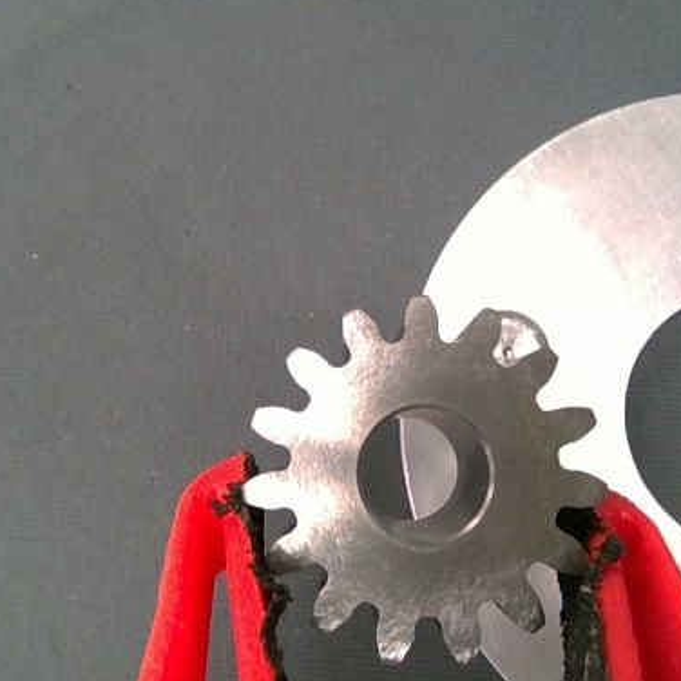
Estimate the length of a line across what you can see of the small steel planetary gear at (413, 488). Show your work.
Physical size ≈ 3.4 cm
Opposite edges: (283, 570), (541, 410)
Apparent size = √((541 − 283)² + (570 − 410)²) = 304 px
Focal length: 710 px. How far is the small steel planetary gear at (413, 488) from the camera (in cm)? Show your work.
Depth = focal length × physical size / apparent size = 710 × 3.4 / 304 = 7.9 cm
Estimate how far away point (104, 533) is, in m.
0.140
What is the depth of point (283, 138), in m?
0.149
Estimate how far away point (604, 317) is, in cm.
13.2
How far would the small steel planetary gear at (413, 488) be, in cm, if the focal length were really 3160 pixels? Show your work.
Depth = focal length × physical size / apparent size = 3160 × 3.4 / 304 = 35.3 cm
